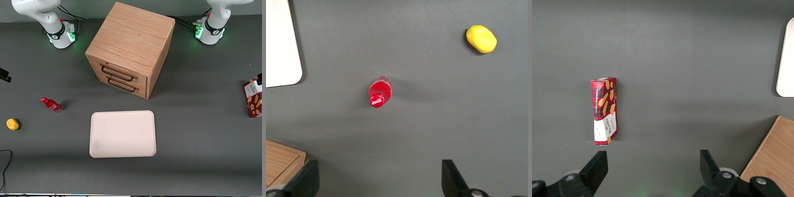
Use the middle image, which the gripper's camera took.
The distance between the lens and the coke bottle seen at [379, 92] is 45.8 centimeters.
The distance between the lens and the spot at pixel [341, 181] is 64.6 centimeters.
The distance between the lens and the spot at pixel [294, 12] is 53.1 centimeters.
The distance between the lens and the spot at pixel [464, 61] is 56.9 centimeters.
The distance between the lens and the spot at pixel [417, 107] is 59.6 centimeters.
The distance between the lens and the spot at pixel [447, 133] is 61.6 centimeters.
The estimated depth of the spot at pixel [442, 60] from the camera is 56.7 centimeters.
